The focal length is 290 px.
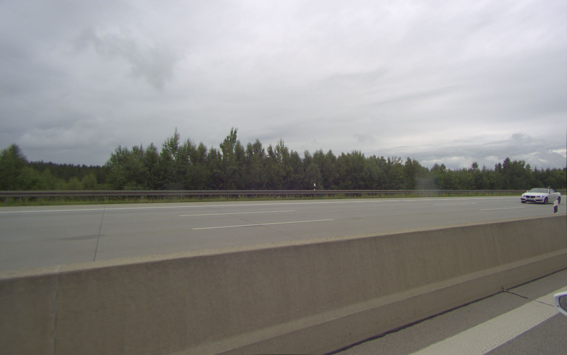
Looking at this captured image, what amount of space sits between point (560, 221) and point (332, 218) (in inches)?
292

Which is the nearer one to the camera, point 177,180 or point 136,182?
point 136,182

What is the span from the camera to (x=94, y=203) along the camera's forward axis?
15662mm

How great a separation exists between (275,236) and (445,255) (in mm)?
5298

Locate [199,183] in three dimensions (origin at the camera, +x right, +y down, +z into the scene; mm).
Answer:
(-15362, 672, 51984)

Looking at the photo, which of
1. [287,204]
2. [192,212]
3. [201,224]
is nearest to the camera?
[201,224]

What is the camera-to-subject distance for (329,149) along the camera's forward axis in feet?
241

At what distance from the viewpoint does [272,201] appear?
19433 mm

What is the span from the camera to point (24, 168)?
4198cm

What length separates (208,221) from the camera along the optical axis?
10.9 metres

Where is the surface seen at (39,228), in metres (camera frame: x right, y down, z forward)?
(-7.48, 1.43, 8.84)

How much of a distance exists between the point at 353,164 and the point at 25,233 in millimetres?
67368

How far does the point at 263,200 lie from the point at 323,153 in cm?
5898

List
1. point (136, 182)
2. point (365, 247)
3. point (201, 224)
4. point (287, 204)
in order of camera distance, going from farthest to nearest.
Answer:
point (136, 182) > point (287, 204) > point (201, 224) > point (365, 247)

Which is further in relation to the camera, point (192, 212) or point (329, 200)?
point (329, 200)

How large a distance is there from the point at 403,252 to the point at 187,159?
5536cm

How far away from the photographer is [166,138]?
5392 cm

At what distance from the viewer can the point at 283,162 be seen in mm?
69447

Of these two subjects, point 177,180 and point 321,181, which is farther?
point 321,181

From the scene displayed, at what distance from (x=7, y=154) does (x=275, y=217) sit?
1940 inches

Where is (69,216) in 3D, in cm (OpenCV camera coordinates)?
(-833, 138, 1121)

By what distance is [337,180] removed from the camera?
72.7 m

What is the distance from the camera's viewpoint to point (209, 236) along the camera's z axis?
8154mm
